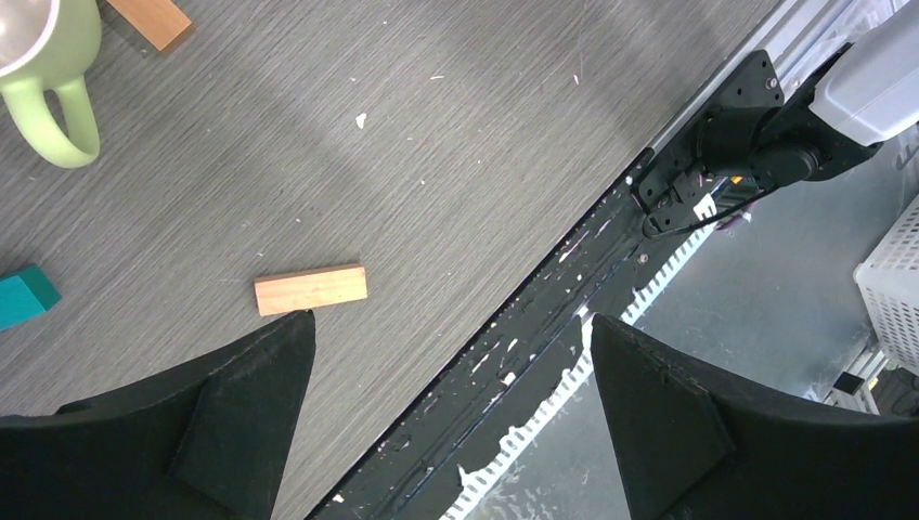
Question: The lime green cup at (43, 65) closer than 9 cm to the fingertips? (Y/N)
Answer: N

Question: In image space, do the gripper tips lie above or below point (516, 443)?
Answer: above

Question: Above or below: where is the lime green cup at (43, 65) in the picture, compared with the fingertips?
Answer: above

